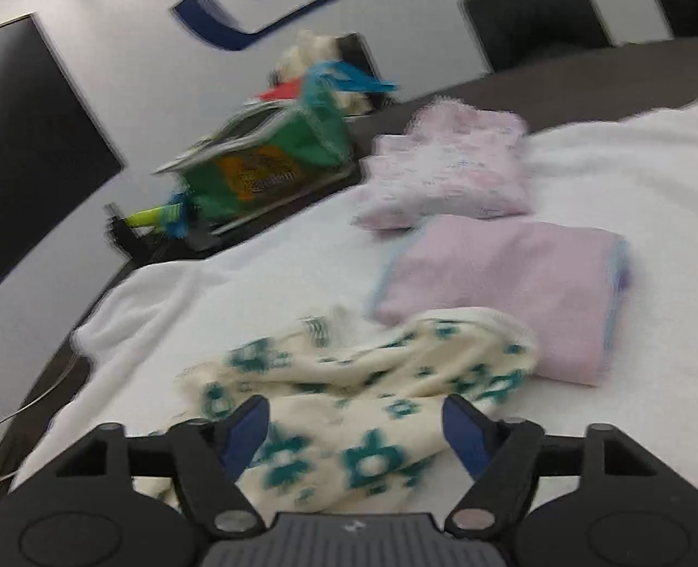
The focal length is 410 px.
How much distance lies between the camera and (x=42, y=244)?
175.5 cm

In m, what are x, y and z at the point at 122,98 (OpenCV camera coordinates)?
(-1.631, -1.356, 2.390)

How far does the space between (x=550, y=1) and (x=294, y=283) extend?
4.629 feet

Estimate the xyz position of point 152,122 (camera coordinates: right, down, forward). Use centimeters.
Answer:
(-148.8, -124.2, 266.2)

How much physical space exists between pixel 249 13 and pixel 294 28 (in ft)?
1.074

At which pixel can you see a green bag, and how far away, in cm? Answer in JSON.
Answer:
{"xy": [270, 164], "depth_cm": 59.8}

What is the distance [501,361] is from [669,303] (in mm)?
133

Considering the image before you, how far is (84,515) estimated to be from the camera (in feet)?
0.160

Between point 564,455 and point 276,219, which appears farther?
point 276,219

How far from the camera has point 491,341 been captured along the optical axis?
0.557ft

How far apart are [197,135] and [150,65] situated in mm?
694

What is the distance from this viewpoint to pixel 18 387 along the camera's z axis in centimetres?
146.3

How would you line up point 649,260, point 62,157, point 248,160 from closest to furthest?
point 649,260
point 248,160
point 62,157

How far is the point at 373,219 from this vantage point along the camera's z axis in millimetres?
379

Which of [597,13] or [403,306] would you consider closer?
[403,306]

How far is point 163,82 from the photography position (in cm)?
250.0

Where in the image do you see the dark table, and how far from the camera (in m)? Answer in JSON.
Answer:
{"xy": [575, 82], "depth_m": 0.542}

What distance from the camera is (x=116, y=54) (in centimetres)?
235.3

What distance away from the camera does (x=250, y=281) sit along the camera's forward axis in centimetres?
47.5
